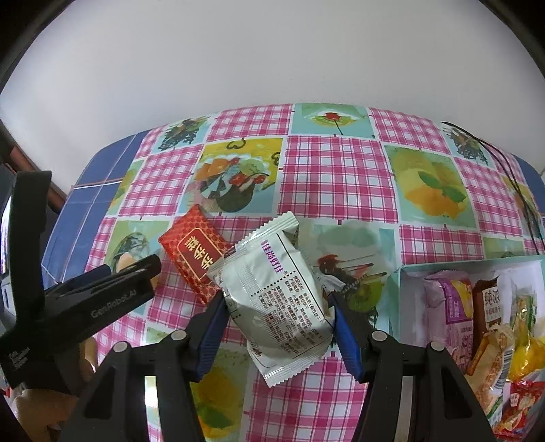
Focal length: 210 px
At what distance from the camera does point (x=266, y=247) appear? (Unit: metres)

0.109 meters

Need depth of point (x=407, y=233) from the camera. (Unit: metres)

0.179 meters

Tell me which of point (x=285, y=382) and point (x=167, y=309) sits nearer to the lens.

Point (x=285, y=382)

What depth would a depth sensor at the camera report for point (x=218, y=124)? (Unit: metres)

0.291 meters

How far is it from point (x=163, y=240) over to point (x=266, y=247)? (Unit: metres)

0.159 meters

Point (x=436, y=153) is how far from the camera? (Unit: metres)

0.211 meters

